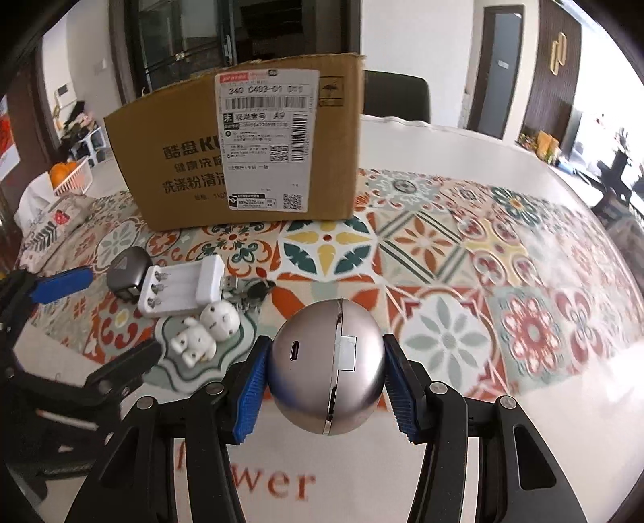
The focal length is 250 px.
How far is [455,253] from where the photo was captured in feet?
0.707

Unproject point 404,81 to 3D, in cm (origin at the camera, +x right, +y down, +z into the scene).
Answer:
(23.9, -59.4, 54.8)

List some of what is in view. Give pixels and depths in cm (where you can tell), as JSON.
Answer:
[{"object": "cardboard box", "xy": [241, 153], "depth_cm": 17.6}, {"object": "charger", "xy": [181, 288], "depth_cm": 18.5}, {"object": "patterned tablecloth", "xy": [463, 262], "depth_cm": 20.9}, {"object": "patterned pouch", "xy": [52, 225]}, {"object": "silver egg-shaped case", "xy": [328, 364], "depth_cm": 9.2}]

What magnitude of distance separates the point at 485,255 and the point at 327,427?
0.222 m

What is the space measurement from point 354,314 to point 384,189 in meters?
0.220

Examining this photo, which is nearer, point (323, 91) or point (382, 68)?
point (323, 91)

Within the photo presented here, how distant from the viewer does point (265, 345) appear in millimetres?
109

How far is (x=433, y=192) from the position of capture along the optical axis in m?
0.281

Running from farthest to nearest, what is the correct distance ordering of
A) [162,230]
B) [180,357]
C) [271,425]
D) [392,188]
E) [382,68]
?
1. [382,68]
2. [392,188]
3. [162,230]
4. [180,357]
5. [271,425]

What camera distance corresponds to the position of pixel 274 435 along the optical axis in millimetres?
125

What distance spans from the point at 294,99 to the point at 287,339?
6.24 inches

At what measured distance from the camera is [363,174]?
0.996 feet

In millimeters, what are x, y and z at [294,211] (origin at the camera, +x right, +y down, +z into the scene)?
(-29, -61, 225)

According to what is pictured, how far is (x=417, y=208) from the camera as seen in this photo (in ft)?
0.848

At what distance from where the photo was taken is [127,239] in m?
0.243

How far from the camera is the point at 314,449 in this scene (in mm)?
120

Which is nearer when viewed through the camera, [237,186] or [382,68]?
[237,186]

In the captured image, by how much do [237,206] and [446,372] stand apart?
22.4cm
